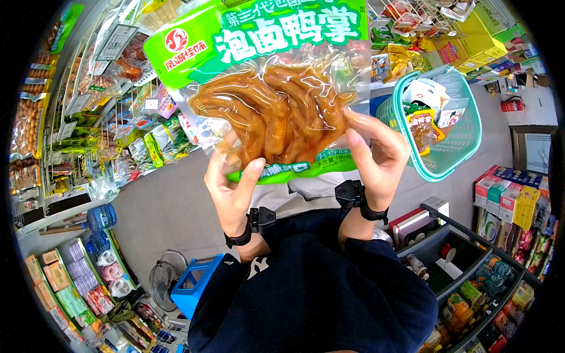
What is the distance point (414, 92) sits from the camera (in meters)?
0.39

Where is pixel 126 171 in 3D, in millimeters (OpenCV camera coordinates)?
(-1133, -19, 910)

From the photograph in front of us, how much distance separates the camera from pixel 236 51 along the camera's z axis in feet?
0.38

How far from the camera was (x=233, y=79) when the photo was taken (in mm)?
131

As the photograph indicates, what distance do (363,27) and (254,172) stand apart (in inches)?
6.71

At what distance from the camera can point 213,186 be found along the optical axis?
0.20 metres

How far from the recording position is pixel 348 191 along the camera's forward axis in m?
0.26

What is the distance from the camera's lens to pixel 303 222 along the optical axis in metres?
0.44

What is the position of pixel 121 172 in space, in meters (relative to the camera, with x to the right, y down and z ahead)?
(-1.207, -0.007, 0.907)

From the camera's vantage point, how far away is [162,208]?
1.25m

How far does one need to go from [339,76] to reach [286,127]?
6.9 centimetres

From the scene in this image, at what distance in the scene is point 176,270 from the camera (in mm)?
1245

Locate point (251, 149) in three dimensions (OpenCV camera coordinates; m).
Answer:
(-0.036, -0.026, 0.186)

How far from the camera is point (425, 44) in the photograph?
1.784ft

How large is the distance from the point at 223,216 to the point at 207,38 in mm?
207

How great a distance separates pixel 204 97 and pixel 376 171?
0.18m

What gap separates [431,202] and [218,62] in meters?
1.43
